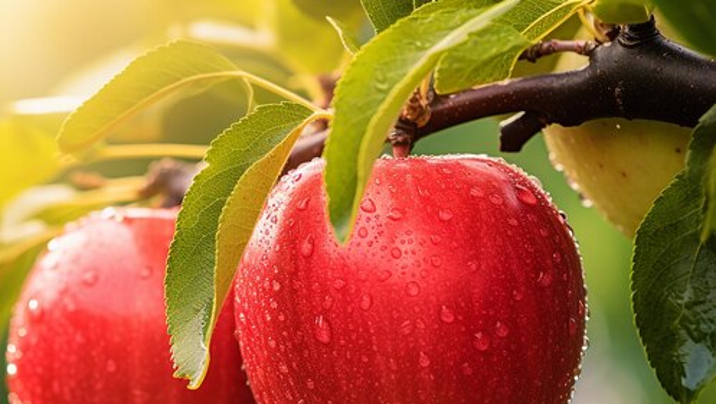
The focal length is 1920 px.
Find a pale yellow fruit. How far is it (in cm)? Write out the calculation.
Location: (620, 163)
Endpoints: (551, 156), (680, 169)
Size in the image = sqrt((680 - 551)**2 + (169 - 156)**2) = 130 px
Actual size ~ 3.2 cm
Depth = focal length * actual size / size in the image = 1920 * 3.2 / 130 = 47.3 cm
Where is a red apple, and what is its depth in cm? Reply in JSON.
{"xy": [414, 329], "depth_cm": 41.7}
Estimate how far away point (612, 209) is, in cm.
49.2
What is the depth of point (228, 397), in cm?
50.4
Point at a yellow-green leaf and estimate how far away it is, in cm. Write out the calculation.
Location: (222, 227)
Endpoints: (176, 374), (268, 106)
Size in the image = sqrt((268 - 176)**2 + (374 - 106)**2) = 283 px
Actual size ~ 6.0 cm
Depth = focal length * actual size / size in the image = 1920 * 6.0 / 283 = 40.7 cm
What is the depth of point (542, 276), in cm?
42.3
